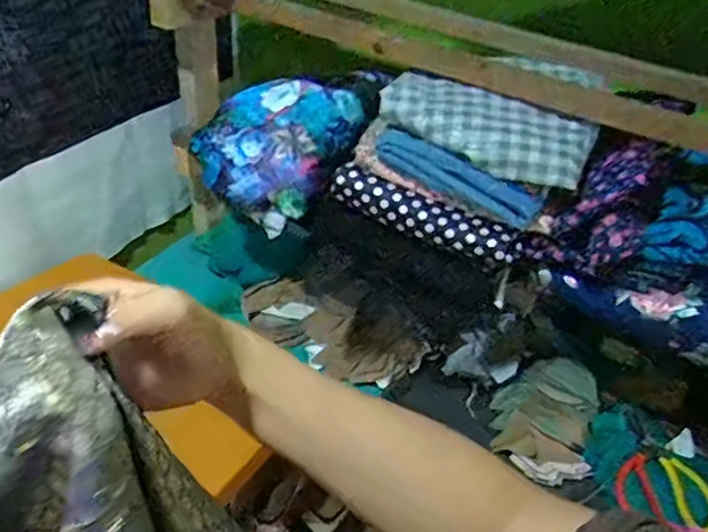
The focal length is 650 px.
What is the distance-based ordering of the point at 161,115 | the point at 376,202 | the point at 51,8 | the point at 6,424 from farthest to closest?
the point at 161,115 > the point at 51,8 > the point at 376,202 > the point at 6,424

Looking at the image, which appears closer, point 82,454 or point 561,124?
point 82,454

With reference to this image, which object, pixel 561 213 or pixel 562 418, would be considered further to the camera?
pixel 562 418

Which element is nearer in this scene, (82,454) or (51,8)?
(82,454)

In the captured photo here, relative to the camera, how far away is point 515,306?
106.5 centimetres

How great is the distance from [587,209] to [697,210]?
0.11 meters

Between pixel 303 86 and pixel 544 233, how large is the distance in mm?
426

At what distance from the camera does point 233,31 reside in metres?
1.19

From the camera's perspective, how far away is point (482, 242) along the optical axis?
0.73 meters

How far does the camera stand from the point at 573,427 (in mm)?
897

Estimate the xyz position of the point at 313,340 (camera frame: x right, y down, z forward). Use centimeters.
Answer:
(-6.4, 11.8, 102.6)

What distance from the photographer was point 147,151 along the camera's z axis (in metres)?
1.13

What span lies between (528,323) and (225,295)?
1.699ft

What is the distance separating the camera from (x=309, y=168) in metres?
0.89

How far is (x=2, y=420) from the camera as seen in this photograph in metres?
0.26

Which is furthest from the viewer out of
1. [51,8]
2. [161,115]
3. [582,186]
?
[161,115]

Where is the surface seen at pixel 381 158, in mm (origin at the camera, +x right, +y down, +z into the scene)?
(31, -123, 751)

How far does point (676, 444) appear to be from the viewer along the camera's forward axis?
0.88 metres

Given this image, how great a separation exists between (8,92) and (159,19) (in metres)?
0.24

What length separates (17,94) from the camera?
0.88m

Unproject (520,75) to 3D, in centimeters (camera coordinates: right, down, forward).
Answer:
(21.2, -24.2, 84.0)

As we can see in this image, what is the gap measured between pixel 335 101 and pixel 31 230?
48.7 cm

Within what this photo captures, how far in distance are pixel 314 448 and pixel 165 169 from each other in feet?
3.04
